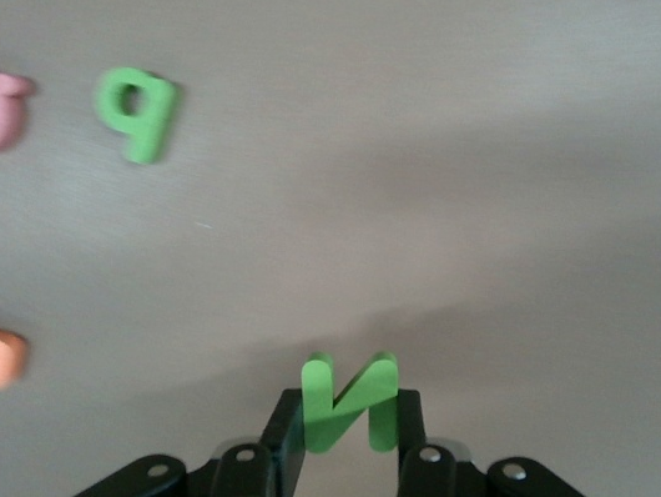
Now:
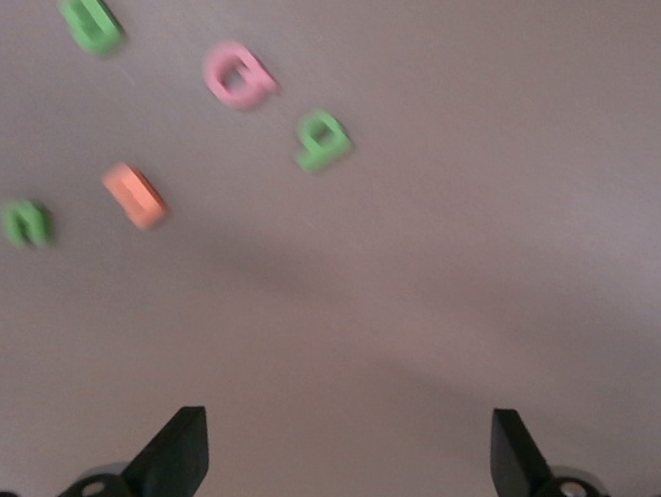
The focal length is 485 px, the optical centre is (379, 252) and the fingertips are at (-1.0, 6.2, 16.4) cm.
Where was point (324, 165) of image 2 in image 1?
[160, 138]
